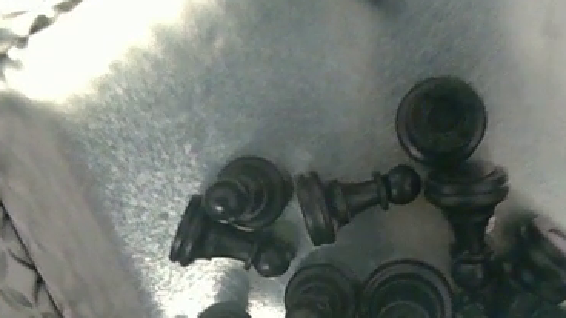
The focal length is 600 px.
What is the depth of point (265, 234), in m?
0.128
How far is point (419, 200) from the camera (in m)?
0.124
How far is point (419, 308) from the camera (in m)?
0.115
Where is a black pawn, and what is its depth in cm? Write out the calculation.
Location: (328, 205)
Opposite edges: (301, 213), (419, 177)
Apparent size = √((419 − 301)² + (213 − 177)²) = 123 px
Physical size ≈ 2.4 cm
Depth = focal length × physical size ÷ apparent size = 600 × 2.4 ÷ 123 = 11.7 cm
